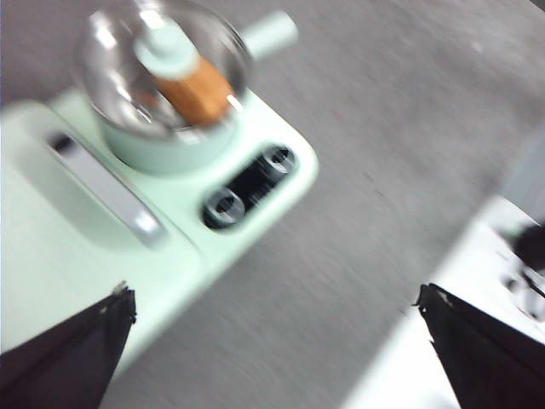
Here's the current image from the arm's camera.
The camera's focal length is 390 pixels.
Going 40 cm along the direction the fingers point: short of the knob @ (224, 206) still? Write 1 for yes and 0 for no.
Answer:
0
Figure out whether the knob @ (224, 206) lies left or right of the hand.
Answer:
left
